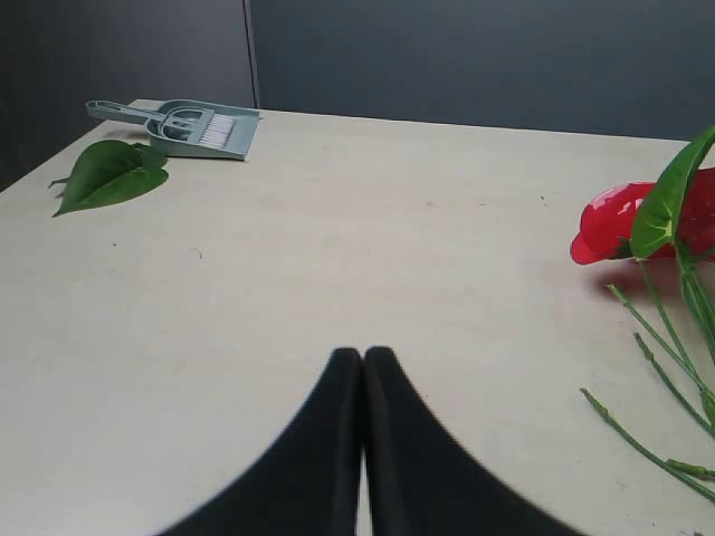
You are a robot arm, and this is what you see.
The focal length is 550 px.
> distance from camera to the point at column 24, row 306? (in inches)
That's 15.0 inches.
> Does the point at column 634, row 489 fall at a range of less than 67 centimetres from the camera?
yes
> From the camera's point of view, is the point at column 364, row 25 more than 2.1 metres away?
no
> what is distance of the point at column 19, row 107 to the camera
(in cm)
100.3 centimetres.
